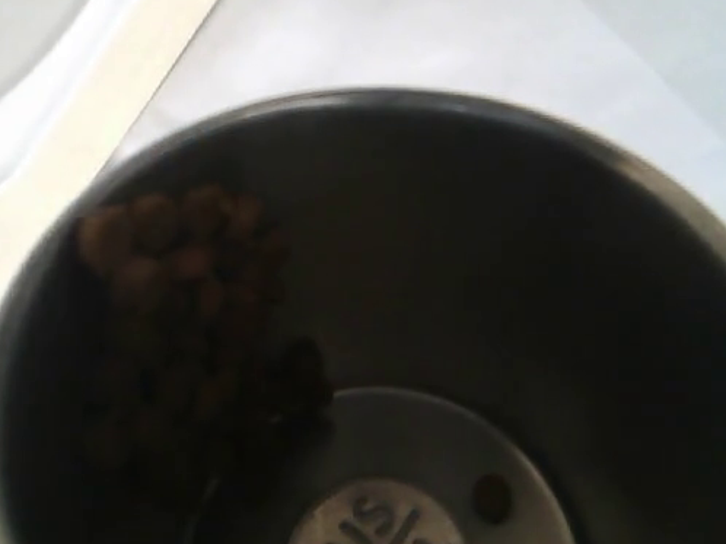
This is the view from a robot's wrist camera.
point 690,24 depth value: 20.4 inches
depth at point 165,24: 21.6 inches
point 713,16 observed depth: 20.3 inches
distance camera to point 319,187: 4.2 inches
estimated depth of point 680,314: 3.6 inches
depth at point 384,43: 22.0 inches
